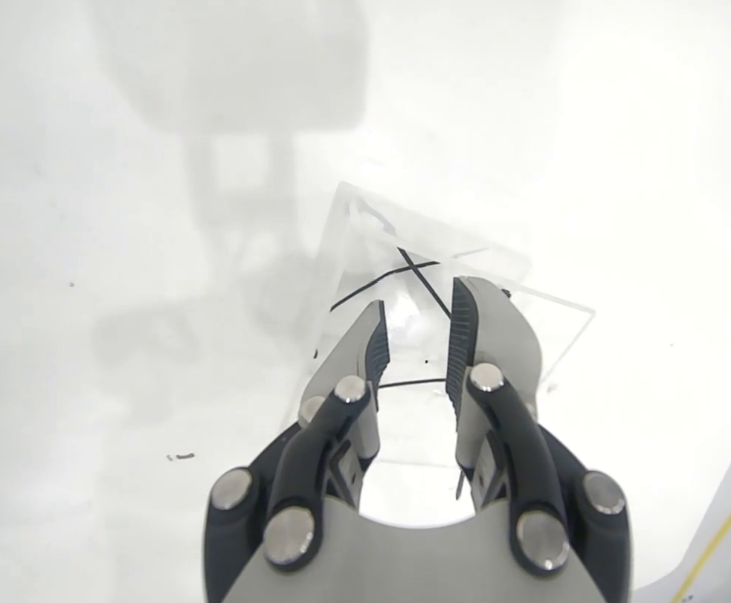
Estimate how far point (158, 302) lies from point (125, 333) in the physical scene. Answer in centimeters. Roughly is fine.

2 centimetres

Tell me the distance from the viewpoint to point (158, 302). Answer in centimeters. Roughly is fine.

14 centimetres

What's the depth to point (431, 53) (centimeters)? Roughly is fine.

11 centimetres

